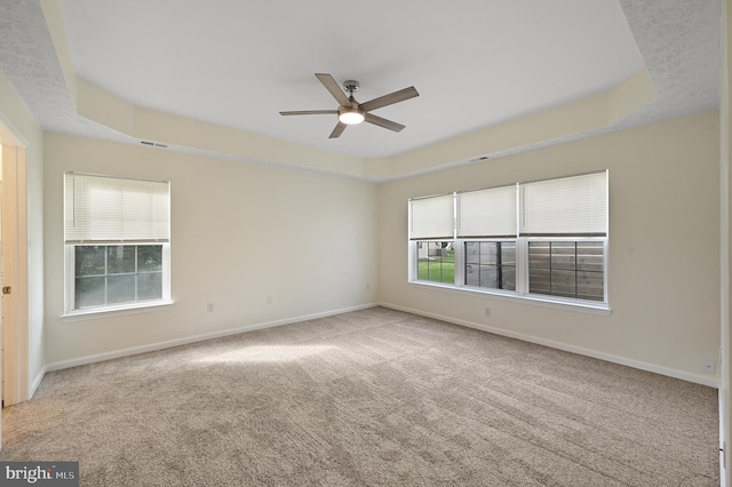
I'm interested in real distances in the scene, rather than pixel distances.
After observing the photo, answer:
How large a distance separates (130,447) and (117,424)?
1.27 feet

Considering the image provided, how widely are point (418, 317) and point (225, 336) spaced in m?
3.09

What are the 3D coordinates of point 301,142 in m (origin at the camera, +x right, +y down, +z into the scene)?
(-0.98, -1.54, 4.83)

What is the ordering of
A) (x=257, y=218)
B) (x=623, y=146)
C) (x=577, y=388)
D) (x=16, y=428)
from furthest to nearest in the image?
(x=257, y=218) > (x=623, y=146) > (x=577, y=388) > (x=16, y=428)

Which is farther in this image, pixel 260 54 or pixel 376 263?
pixel 376 263

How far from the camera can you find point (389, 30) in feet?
7.41

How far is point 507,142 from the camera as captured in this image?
13.4ft

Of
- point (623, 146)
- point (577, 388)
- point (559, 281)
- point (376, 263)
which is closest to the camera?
point (577, 388)

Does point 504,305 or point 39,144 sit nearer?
point 39,144

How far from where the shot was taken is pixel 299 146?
16.1 ft

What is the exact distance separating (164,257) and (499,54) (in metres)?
4.39

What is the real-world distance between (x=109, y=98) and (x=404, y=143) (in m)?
3.62

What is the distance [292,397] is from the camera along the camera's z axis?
9.22 feet

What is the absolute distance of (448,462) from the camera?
1986 mm

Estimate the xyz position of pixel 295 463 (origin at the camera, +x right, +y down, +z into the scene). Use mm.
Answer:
(-440, 1378, 1984)

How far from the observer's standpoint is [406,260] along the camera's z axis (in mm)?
5961

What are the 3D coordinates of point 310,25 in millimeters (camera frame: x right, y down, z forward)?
(-386, -1515, 2205)

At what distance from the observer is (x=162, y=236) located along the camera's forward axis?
161 inches

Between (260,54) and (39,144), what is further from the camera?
(39,144)

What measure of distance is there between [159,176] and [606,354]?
575 centimetres

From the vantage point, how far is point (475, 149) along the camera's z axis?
4.42 m

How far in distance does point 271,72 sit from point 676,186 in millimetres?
4038

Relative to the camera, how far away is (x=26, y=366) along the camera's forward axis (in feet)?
9.07
